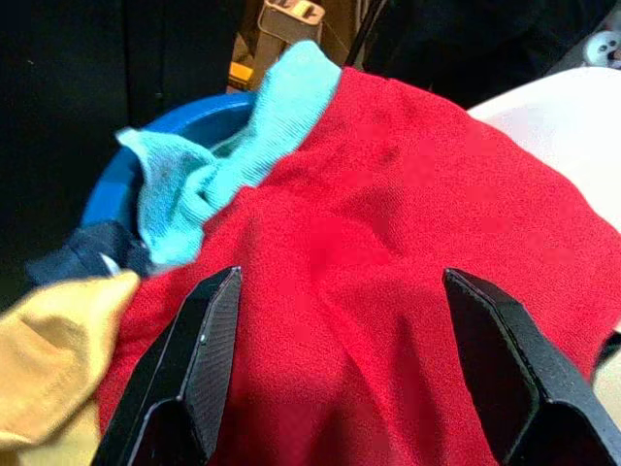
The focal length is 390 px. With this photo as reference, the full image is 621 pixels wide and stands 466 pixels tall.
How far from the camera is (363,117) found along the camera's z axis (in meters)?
0.232

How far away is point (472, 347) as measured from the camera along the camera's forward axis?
9.4 cm

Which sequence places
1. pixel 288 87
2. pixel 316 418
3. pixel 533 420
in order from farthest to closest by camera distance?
pixel 288 87 → pixel 316 418 → pixel 533 420

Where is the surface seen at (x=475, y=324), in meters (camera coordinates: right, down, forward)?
(0.039, 0.023, 0.092)

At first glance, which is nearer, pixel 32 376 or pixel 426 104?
pixel 32 376

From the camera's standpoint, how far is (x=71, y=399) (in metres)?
0.110

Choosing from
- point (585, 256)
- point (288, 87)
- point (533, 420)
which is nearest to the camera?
point (533, 420)

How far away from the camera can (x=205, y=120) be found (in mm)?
233

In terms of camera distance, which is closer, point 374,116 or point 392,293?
point 392,293

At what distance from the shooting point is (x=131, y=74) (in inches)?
19.35

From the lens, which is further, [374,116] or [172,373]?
[374,116]

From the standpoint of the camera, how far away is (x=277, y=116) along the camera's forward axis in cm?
23.0

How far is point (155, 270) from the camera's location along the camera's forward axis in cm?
18.4

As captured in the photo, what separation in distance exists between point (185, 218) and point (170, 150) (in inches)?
1.40

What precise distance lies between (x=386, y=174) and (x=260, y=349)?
0.115 meters

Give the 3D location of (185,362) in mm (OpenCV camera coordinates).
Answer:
(-23, 25, 73)

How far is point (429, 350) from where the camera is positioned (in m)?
0.119

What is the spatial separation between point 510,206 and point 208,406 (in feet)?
0.520

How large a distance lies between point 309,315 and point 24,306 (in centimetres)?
8.5

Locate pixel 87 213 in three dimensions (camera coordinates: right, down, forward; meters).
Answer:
(-0.098, -0.006, 0.171)

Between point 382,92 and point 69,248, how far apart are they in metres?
0.192

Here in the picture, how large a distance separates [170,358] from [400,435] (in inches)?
2.82

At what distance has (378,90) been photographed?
24.7 cm
